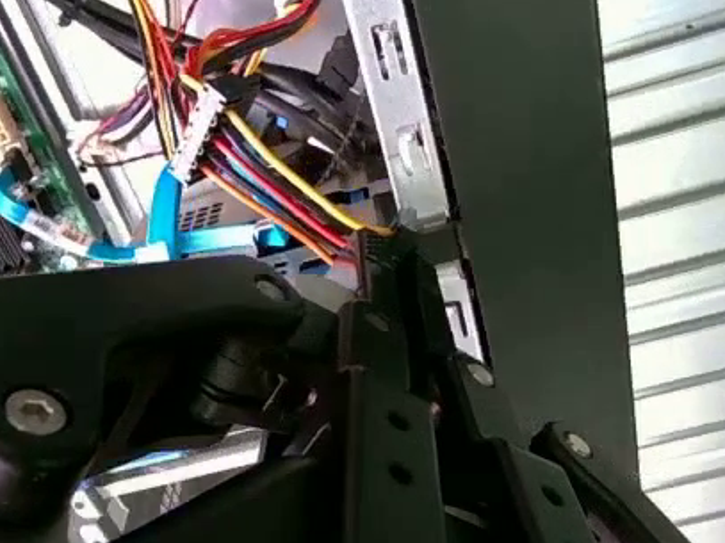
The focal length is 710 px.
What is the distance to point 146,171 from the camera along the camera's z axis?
0.325m

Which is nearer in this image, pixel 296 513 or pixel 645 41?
pixel 296 513

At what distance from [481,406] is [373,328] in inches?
0.90

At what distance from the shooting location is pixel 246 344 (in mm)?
107

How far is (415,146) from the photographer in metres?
0.161

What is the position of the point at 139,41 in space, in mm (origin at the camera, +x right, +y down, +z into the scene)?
(-79, -82, 253)

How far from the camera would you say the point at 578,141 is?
0.517 feet

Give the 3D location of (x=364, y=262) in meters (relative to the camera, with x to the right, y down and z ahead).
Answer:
(0.000, -0.002, 0.149)

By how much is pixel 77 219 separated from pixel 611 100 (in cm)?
25.3

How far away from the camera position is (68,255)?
330 millimetres

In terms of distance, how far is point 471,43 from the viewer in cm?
14.7

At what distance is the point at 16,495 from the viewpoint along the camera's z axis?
2.55 inches

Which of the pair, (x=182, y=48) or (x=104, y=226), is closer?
(x=182, y=48)

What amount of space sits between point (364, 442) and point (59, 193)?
0.277 m

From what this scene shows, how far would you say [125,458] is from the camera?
0.320 ft

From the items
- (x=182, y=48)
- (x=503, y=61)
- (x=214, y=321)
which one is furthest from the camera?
(x=182, y=48)

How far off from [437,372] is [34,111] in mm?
253

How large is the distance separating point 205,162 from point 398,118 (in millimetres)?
44

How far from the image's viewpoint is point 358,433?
87 millimetres

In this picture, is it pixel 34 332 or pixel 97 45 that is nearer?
pixel 34 332

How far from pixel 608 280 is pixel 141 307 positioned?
4.76 inches

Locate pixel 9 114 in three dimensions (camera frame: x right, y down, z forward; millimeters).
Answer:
(-151, -67, 299)

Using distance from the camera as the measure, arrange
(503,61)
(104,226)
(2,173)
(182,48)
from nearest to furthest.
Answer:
(503,61)
(182,48)
(2,173)
(104,226)
